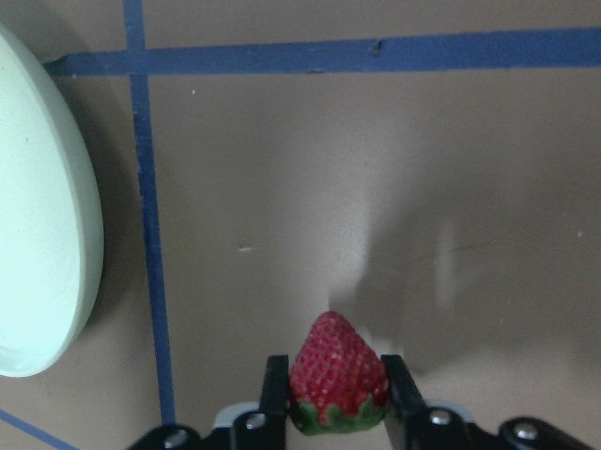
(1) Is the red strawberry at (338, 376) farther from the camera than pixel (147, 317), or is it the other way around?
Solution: pixel (147, 317)
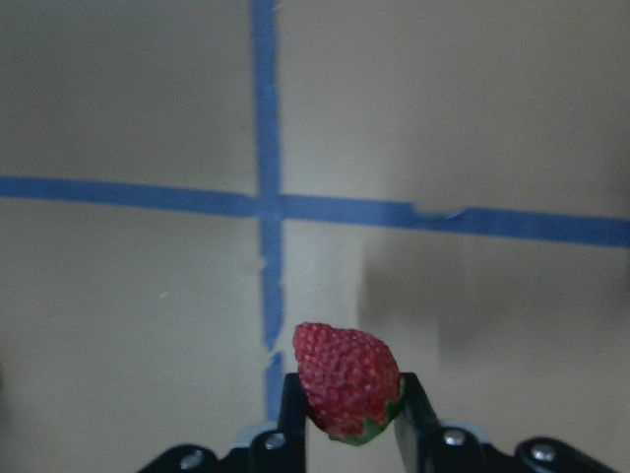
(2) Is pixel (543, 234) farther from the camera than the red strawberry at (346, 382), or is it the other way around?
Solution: pixel (543, 234)
